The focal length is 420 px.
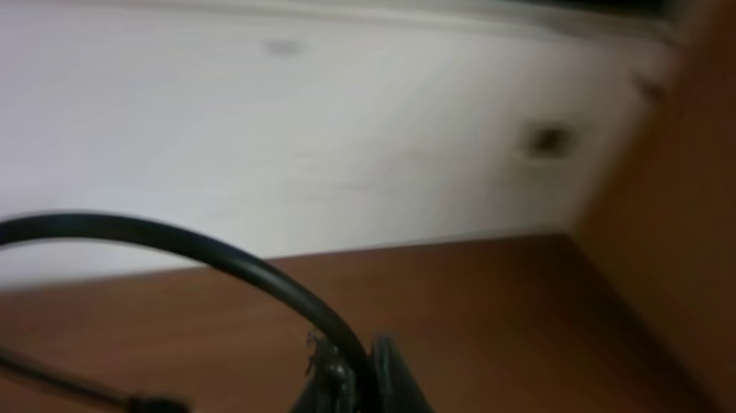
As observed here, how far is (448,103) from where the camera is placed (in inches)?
21.77

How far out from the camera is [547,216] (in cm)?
79.0

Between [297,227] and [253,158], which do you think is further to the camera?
[297,227]

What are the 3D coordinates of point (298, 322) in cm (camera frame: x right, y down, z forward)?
(-9.5, 16.0, 57.6)

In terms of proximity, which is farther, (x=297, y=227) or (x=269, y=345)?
(x=297, y=227)

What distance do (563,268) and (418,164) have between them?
363 mm

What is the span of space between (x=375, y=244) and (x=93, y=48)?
467 mm

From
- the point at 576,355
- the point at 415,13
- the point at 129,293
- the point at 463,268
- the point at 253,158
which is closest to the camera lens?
the point at 415,13

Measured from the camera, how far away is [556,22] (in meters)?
0.543

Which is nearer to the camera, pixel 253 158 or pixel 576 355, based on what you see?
pixel 253 158

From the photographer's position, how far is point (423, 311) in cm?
63.0

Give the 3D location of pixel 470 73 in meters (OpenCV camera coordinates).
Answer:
(0.132, -0.171, 0.533)

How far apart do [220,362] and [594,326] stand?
56.3cm

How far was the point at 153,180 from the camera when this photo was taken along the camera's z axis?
1.649ft

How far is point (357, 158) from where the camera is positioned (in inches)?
22.46

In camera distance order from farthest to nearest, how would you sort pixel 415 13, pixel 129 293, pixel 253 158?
pixel 129 293 > pixel 253 158 > pixel 415 13

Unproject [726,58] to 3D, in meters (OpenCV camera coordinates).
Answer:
(0.486, -0.201, 0.558)

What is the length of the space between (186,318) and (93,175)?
214 mm

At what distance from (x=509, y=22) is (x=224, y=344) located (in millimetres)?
542

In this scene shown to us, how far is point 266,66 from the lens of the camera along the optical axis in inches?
17.78

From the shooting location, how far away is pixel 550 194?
74.6 cm

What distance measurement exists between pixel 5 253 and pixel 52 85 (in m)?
0.252

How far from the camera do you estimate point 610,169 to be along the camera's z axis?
0.737 m
